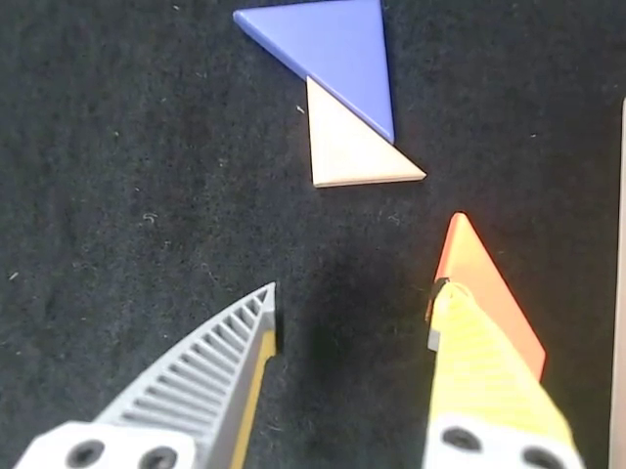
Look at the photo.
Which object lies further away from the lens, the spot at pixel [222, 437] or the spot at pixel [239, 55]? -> The spot at pixel [239, 55].
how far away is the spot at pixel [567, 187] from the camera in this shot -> 140 mm.
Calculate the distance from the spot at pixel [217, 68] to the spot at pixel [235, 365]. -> 102 mm.
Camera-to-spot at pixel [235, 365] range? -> 95 mm.
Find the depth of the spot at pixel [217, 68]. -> 151 mm.
